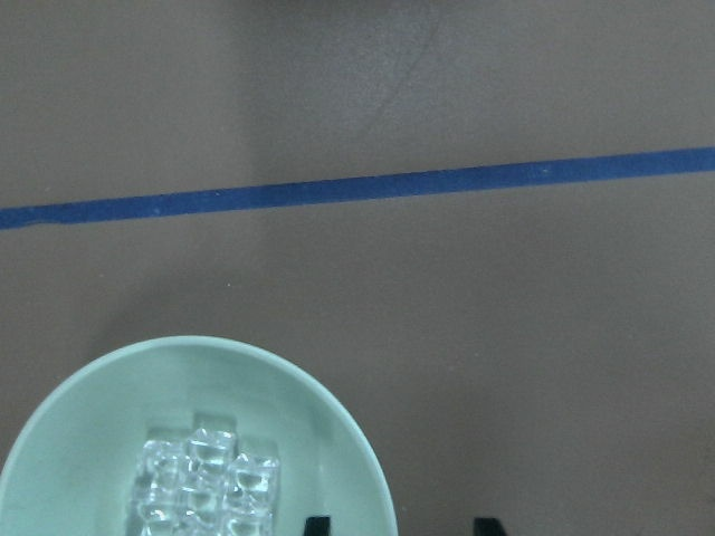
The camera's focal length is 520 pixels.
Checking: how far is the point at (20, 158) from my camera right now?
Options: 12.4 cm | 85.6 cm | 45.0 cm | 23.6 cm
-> 23.6 cm
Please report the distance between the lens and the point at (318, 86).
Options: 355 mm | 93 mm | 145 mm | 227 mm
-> 227 mm
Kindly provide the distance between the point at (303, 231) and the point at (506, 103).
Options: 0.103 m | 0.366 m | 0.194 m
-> 0.103 m
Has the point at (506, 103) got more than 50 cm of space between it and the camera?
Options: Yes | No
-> No
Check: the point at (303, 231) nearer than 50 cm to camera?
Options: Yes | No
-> Yes
